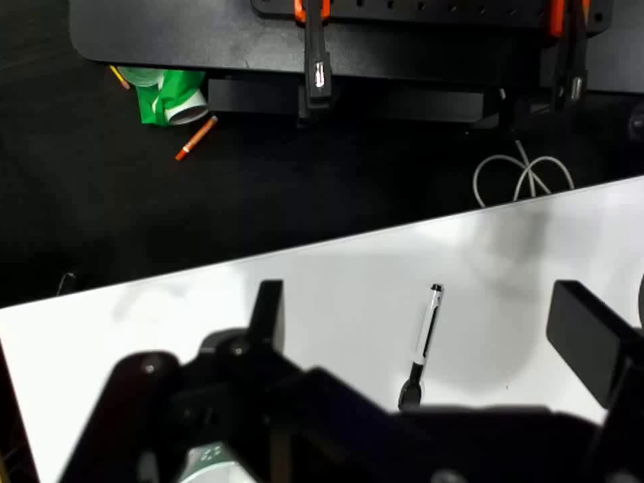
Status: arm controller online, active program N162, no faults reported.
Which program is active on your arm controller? Program N162.
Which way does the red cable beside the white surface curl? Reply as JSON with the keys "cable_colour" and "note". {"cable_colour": "white", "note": "The looped cable beside the white surface is white, not red."}
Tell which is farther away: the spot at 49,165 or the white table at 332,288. The spot at 49,165.
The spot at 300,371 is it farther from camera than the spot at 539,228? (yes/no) No.
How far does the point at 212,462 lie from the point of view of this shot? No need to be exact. 439mm.
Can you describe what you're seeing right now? I'm looking down past my dark gripper at a white surface with a black-and-white pen-like object on it, and beyond it a dark area with a looped cable, a crumpled green item and a dark bench with clamps.
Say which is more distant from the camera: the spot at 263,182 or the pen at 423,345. The spot at 263,182.
